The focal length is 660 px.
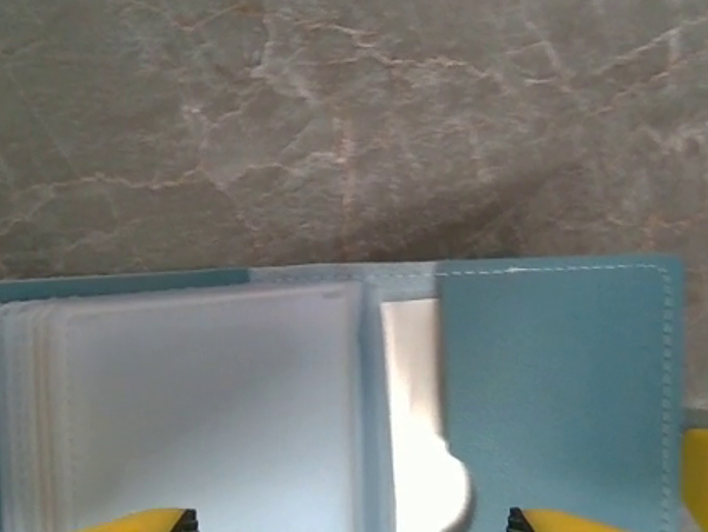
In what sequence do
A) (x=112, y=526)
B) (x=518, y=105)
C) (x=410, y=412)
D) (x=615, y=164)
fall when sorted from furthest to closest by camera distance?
(x=615, y=164), (x=518, y=105), (x=410, y=412), (x=112, y=526)

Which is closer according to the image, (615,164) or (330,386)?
(330,386)

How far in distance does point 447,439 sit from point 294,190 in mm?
61

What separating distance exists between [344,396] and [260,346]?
0.066 feet

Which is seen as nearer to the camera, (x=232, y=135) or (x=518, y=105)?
(x=232, y=135)

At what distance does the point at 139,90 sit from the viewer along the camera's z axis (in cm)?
12.4

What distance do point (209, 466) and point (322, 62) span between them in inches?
3.41

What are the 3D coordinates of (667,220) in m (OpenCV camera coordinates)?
(0.098, -0.014, 0.206)

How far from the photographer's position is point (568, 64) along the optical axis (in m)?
0.182

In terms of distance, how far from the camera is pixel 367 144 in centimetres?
15.0

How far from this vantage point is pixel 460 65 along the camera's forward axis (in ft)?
0.535

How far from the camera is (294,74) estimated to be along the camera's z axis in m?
0.140

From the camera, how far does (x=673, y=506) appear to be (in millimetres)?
150

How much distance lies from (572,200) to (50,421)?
0.143 metres

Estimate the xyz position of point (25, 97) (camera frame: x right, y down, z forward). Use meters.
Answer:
(-0.057, -0.029, 0.114)

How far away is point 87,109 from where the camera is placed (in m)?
0.119

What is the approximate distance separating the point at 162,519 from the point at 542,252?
0.128m

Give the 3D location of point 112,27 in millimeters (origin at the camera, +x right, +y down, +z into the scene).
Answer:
(-44, -44, 121)

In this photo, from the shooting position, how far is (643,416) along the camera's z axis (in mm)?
148

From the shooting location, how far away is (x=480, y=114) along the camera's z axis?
0.547 ft

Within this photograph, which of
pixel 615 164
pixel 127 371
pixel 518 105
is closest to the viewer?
pixel 127 371

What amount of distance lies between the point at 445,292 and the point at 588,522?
0.195ft
